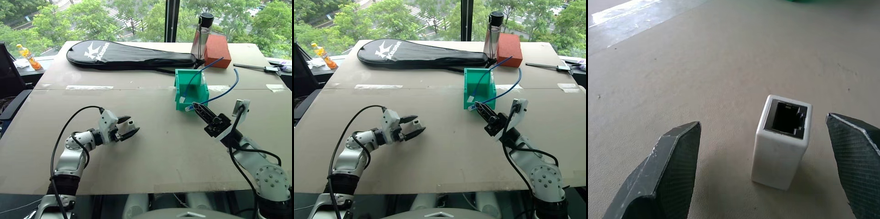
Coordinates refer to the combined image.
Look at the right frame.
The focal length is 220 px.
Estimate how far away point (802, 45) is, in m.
0.183
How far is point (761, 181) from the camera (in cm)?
9.9
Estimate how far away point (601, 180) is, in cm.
9.6
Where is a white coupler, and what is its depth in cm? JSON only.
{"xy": [782, 141], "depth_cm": 7.7}
